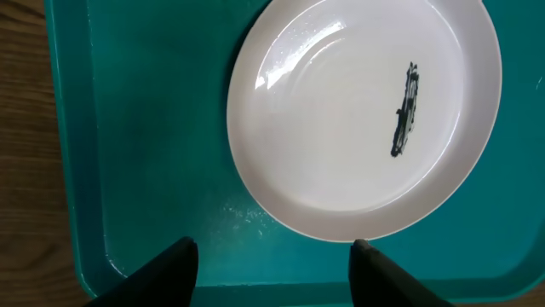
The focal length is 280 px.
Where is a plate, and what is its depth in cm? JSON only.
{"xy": [341, 128], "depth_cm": 19.4}
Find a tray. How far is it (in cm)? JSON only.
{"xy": [145, 128], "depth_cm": 17.8}
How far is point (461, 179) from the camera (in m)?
0.20
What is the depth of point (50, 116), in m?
0.17
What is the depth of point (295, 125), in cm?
18.8
